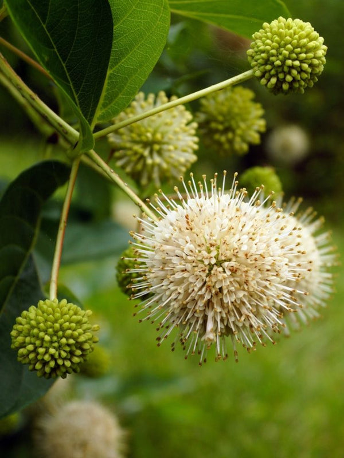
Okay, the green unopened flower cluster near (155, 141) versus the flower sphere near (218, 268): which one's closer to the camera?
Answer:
the flower sphere
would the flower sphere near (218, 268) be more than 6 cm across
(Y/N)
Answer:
N
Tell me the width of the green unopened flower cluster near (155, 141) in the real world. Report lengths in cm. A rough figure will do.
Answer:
2 cm
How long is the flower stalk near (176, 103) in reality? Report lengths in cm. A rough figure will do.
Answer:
3 cm
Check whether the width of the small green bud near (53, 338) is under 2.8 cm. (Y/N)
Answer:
Y
